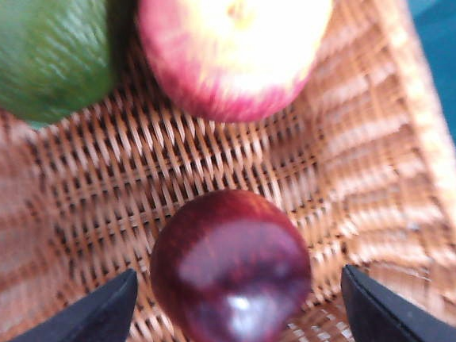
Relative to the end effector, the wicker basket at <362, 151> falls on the right.
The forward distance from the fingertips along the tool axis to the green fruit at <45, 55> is 0.030 m.
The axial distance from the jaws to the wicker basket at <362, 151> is 0.055 m.
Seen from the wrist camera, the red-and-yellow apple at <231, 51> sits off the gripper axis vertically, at 0.072 m up.
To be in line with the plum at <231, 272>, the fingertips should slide 0.004 m to the left.
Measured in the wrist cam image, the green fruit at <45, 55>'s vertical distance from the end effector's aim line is 0.071 m up.
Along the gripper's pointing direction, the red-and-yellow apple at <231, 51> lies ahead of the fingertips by 0.023 m.
